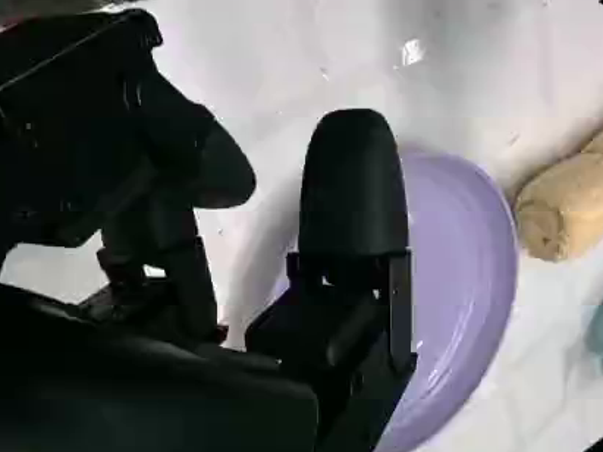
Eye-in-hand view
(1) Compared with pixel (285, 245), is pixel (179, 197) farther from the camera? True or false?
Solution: false
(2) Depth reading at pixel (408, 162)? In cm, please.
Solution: 30.9 centimetres
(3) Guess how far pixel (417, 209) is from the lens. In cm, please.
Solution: 34.0 centimetres
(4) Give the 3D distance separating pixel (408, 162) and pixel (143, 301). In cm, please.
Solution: 21.9 centimetres
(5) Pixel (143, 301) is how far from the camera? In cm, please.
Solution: 11.4 centimetres
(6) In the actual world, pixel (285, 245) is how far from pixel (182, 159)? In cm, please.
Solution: 20.1 centimetres
